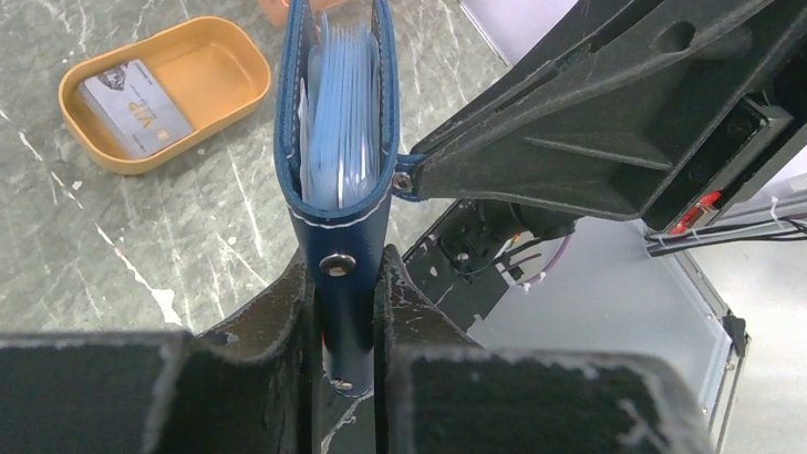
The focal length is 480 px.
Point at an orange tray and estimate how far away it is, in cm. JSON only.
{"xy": [204, 60], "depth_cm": 50.2}
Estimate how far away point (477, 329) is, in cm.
57.7
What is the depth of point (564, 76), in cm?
13.4
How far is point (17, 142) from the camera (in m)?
0.403
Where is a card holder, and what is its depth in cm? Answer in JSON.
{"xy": [341, 233], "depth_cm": 8.6}
